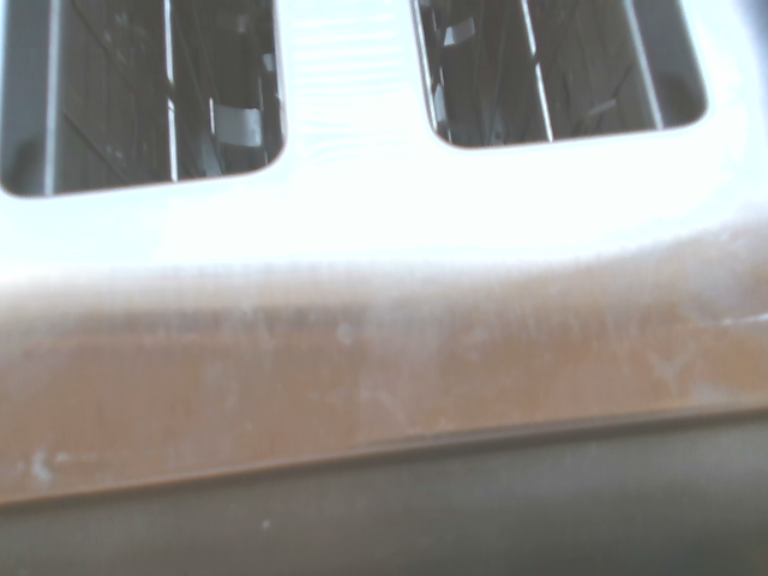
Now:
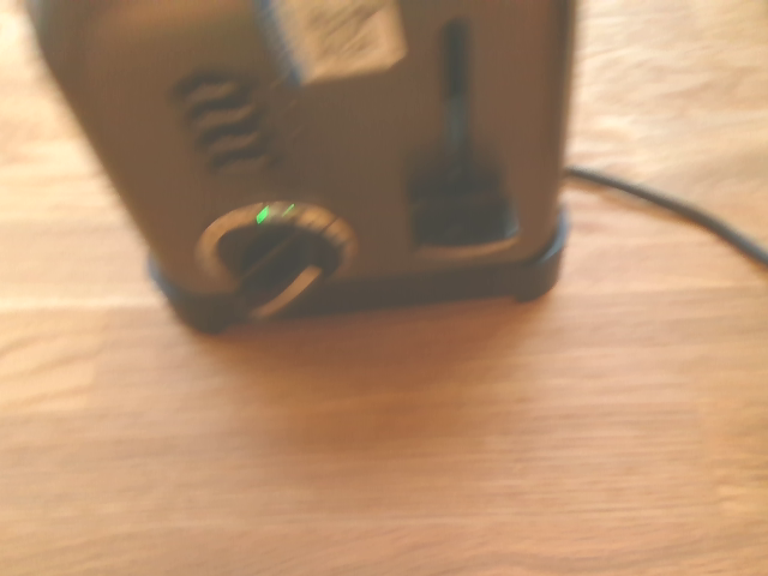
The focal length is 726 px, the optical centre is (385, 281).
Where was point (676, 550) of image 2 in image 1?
out of view
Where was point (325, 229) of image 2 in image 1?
out of view
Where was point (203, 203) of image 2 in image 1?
out of view
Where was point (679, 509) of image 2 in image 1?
out of view
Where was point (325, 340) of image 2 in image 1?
out of view
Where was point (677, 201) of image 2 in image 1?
out of view
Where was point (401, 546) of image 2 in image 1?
out of view
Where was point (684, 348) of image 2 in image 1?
out of view
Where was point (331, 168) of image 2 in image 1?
out of view
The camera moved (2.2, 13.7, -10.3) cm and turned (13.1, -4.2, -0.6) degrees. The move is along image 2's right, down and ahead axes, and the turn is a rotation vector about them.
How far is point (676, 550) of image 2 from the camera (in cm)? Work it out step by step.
Match in image 1: out of view, so can't triangulate
Depth ≈ 26.3 cm
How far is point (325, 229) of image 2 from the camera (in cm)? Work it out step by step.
Match in image 1: out of view, so can't triangulate
Depth ≈ 26.2 cm
